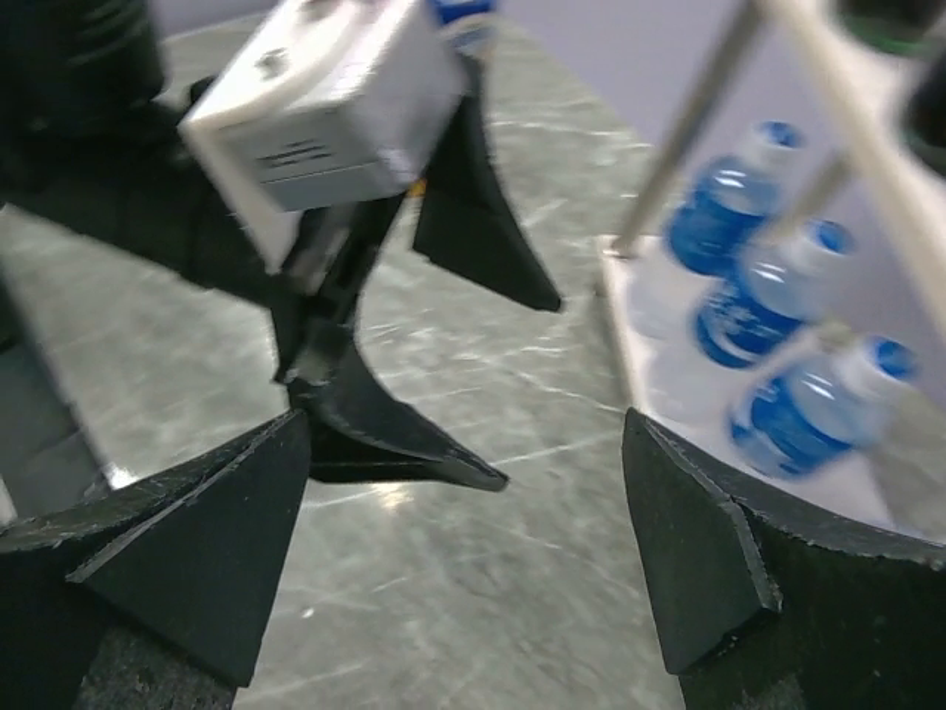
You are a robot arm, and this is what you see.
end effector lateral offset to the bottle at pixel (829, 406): right: 19 centimeters
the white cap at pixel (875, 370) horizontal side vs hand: right
